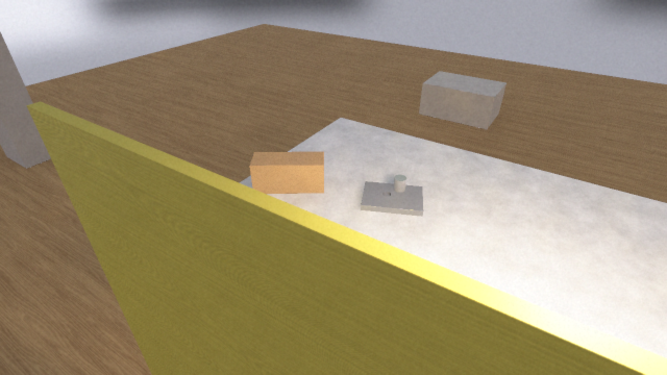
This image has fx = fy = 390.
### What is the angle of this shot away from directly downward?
around 56 degrees

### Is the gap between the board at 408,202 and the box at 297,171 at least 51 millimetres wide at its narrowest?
yes

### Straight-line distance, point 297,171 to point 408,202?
around 282 millimetres

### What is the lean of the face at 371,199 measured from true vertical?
around 90 degrees

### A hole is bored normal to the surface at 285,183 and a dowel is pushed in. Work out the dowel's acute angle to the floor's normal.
around 90 degrees

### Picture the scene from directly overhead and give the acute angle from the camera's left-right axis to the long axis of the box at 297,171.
around 1 degree

